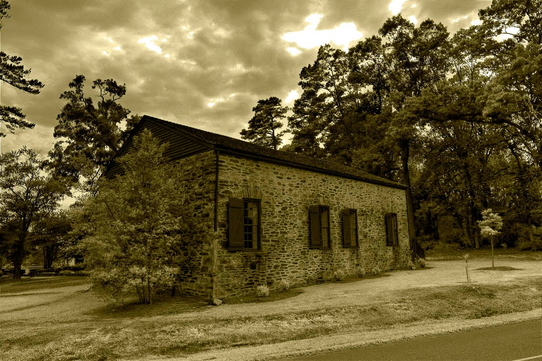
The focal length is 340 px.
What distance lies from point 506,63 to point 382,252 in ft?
47.6

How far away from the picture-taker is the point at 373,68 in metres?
31.9

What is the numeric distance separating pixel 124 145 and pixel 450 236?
3280 cm

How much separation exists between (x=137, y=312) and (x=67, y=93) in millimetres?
26207

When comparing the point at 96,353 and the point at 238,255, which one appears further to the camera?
the point at 238,255

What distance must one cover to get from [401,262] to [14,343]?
18047 millimetres

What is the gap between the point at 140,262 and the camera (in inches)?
412

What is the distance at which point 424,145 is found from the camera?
32406 millimetres

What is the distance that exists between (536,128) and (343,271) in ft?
56.8

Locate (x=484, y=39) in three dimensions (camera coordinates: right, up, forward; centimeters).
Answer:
(1376, 905, 2222)

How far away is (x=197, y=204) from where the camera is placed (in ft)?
39.5

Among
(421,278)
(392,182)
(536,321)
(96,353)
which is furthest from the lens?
(392,182)

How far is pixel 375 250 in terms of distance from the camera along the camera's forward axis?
58.7ft

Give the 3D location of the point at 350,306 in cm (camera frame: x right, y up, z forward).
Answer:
(215, -342, 935)

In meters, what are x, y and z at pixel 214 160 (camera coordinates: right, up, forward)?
(-1.94, 0.68, 11.77)

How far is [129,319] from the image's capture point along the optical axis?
9.00 m

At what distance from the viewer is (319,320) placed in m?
8.38

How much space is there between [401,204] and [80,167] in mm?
17087

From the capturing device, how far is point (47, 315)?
996cm

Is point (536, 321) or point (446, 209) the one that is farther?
point (446, 209)

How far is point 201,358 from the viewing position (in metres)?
6.32

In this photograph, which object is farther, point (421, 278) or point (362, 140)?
point (362, 140)

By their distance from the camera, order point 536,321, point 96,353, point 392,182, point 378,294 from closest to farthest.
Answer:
point 96,353, point 536,321, point 378,294, point 392,182
